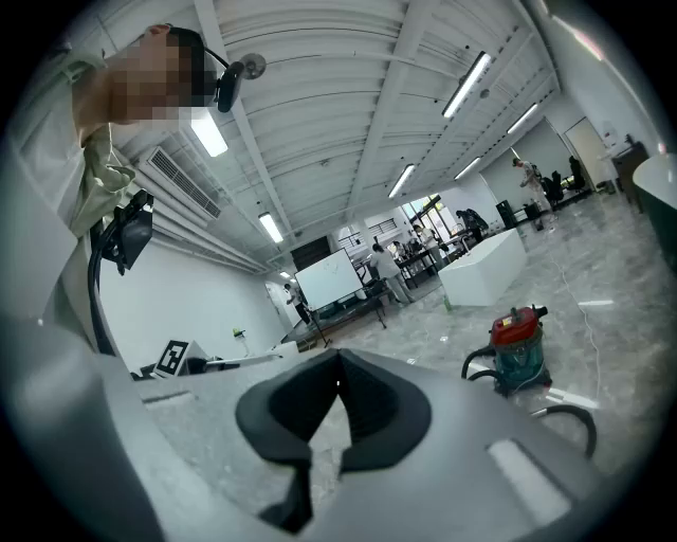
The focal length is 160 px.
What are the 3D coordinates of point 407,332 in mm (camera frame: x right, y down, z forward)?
(977, 928, 2114)

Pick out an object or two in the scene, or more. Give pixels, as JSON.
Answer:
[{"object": "vacuum", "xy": [517, 344]}]

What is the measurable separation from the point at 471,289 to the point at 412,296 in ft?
5.78

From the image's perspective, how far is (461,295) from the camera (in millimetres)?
1892

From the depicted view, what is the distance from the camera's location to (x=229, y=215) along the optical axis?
2.30 metres

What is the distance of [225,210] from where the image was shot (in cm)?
215.3

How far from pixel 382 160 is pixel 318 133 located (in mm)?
1667

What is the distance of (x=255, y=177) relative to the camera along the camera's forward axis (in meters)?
1.93

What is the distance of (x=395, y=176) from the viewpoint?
3.66m

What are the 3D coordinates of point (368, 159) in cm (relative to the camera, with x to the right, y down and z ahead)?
(49.4, -190.6, 243.3)

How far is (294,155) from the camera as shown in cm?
190.2

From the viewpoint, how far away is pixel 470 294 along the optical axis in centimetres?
174.8

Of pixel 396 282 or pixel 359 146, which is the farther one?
pixel 396 282

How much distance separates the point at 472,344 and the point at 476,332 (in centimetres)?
18.8

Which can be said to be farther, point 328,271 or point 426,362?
point 328,271

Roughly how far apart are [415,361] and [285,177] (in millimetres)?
3005

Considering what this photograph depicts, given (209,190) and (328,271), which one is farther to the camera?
(328,271)

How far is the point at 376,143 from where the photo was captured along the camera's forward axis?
207.6 centimetres
